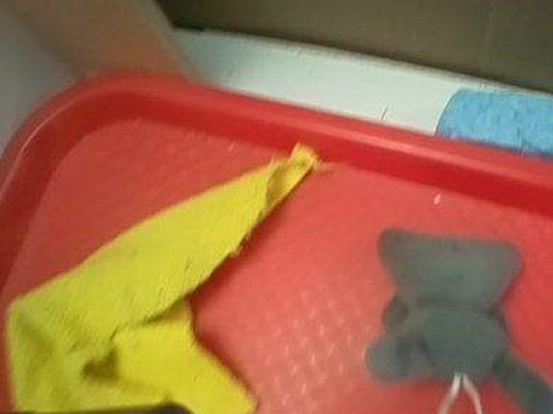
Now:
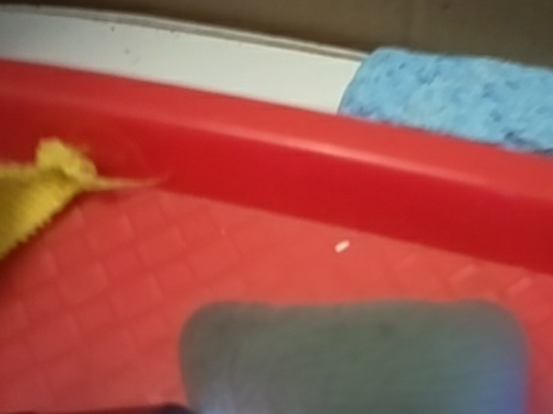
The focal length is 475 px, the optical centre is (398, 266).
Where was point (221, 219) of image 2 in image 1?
[379, 183]
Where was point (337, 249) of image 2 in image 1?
[435, 202]
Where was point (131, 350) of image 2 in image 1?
[345, 245]
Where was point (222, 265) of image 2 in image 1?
[381, 207]
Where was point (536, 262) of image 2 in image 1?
[533, 209]
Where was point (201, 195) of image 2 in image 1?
[368, 171]
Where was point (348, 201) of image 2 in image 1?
[441, 177]
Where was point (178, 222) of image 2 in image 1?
[359, 185]
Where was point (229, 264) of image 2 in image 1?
[385, 206]
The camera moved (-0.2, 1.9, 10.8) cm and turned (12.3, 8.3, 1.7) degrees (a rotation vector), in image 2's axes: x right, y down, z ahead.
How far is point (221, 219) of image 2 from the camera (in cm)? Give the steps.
Match in image 1: (379, 183)
Lens distortion: small
Corrected for the turn = (379, 183) rotated by (-12.3, -8.3, -1.7) degrees = (309, 287)
Disparity in x = 309 - 221 = 88 px
Pixels from centre = 309 - 398 = -89 px
Depth = (focal length * move right - pixels from centre * move ahead) / disparity = (475 * (-0.2) - (-89) * 10.8) / 88 = (-95 - (-961.2)) / 88 = 866.2 / 88 = 9.8 cm
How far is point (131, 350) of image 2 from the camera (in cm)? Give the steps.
Match in image 1: (345, 245)
Lens distortion: too large to triangulate
Depth ~ 8.6 cm
